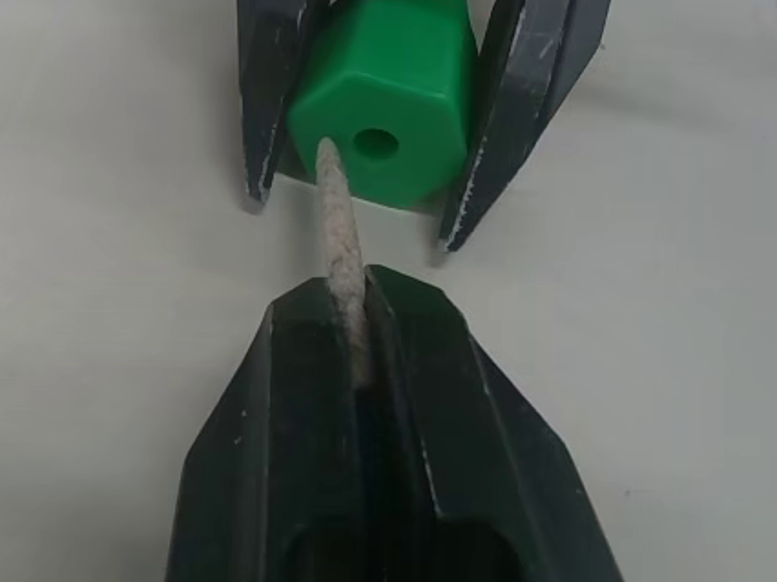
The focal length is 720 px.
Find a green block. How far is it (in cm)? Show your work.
Pixel: (383, 90)
Edge pixels: (308, 60), (468, 113)
Size in pixels = √((468 − 308)² + (113 − 60)²) = 169 px
Real size ≈ 2.9 cm
Distance = focal length × real size ÷ size in pixels = 720 × 2.9 ÷ 169 = 12.4 cm
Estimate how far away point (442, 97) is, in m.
0.11
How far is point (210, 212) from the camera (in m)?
0.13
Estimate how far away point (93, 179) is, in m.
0.13
